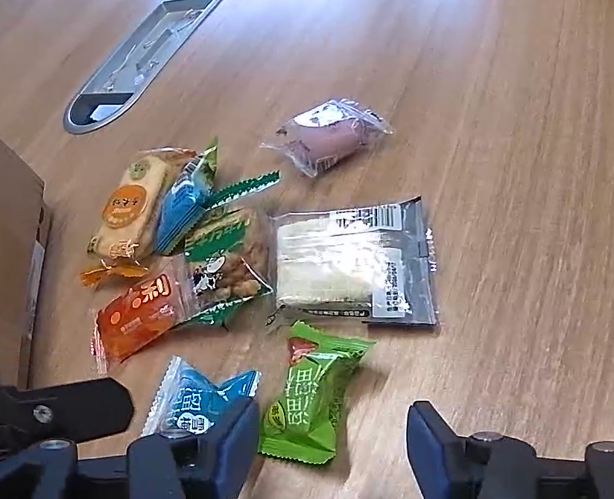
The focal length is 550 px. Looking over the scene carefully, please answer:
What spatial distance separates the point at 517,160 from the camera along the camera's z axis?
29.6 cm

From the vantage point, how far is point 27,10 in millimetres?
728

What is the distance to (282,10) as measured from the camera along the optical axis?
0.464 m

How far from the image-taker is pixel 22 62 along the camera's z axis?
1.973 ft

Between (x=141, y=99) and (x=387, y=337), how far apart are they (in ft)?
1.018

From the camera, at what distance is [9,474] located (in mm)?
76

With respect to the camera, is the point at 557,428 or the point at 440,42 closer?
the point at 557,428

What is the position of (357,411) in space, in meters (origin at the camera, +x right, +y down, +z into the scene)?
(0.022, 0.072, 0.242)

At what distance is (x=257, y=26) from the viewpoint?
18.10 inches

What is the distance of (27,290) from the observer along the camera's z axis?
320mm

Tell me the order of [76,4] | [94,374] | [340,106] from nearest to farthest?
1. [94,374]
2. [340,106]
3. [76,4]

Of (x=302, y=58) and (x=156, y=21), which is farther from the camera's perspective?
(x=156, y=21)

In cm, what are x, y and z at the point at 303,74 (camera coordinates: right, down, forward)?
(-0.3, -12.9, 39.6)

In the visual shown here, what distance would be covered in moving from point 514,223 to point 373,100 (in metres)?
0.135

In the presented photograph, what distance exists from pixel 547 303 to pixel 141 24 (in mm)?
488

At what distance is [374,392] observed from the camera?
244 mm

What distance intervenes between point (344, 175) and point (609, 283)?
162mm

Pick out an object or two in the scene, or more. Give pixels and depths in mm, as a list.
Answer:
- green packet [313, 393]: 224 mm
